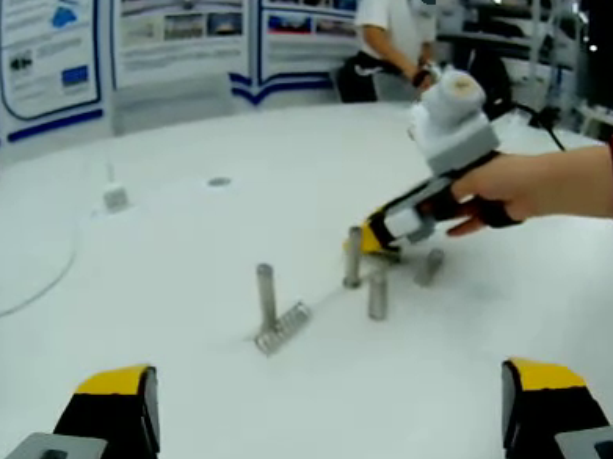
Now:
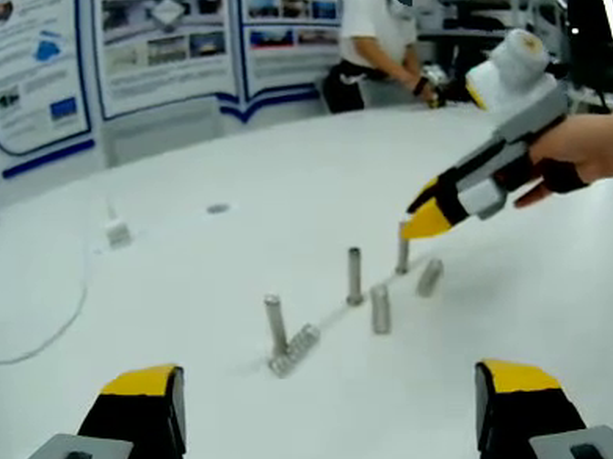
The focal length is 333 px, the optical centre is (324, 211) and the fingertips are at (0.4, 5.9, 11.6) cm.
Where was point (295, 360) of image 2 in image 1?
[283, 337]
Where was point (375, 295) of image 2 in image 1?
[373, 279]
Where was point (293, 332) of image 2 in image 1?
[284, 309]
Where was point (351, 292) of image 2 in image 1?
[349, 273]
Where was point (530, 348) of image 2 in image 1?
[533, 348]
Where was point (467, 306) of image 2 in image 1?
[469, 299]
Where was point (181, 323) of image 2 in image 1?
[169, 292]
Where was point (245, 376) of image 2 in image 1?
[230, 352]
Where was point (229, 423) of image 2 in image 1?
[208, 399]
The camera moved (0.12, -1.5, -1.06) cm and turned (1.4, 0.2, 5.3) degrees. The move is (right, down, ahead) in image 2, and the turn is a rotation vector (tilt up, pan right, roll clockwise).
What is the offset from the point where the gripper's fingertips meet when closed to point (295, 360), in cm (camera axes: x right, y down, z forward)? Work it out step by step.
In image 1: (283, 337)
Lens distortion: too large to triangulate
Depth by eye ≈ 24.7 cm
Right of the camera ≈ -2.3 cm
Down from the camera ≈ 11.9 cm
From the fingertips = (right, down, depth) − fingertips = (-2.3, 11.9, 24.7) − (0.4, 5.9, 11.6) = (-2.7, 6.0, 13.1) cm
Between the fingers? no
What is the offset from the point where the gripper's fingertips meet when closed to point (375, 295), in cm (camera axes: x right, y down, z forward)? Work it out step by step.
In image 1: (373, 279)
Lens distortion: too large to triangulate
Depth by eye ≈ 30.3 cm
Right of the camera ≈ 4.8 cm
Down from the camera ≈ 7.8 cm
From the fingertips = (right, down, depth) − fingertips = (4.8, 7.8, 30.3) − (0.4, 5.9, 11.6) = (4.4, 1.9, 18.7) cm
Between the fingers? no
